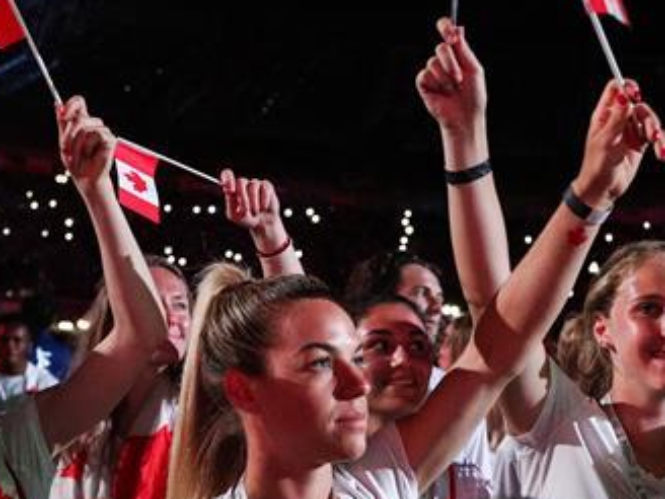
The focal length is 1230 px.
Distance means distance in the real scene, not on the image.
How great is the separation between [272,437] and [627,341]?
4.32ft

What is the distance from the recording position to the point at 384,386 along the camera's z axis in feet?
11.9

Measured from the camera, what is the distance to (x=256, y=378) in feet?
9.12

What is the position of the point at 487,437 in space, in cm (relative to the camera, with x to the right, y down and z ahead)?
(52, 63, 411)

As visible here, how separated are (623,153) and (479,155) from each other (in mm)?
371

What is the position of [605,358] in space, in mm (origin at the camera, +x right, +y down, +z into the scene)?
(913, 365, 4105)

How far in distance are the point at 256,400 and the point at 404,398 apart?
38.1 inches

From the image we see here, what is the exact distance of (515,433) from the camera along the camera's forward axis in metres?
3.46

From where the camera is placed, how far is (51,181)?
111ft

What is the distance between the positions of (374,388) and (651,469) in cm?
83

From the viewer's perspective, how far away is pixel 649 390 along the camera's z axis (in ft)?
11.4

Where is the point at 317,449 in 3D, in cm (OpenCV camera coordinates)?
(-3, 43, 265)

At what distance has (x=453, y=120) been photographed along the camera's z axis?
3.20 metres

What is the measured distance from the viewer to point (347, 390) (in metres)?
2.68

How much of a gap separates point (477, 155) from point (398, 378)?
75 centimetres

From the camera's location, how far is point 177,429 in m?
3.09

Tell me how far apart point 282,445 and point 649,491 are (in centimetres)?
117

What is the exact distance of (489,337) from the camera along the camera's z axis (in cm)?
302
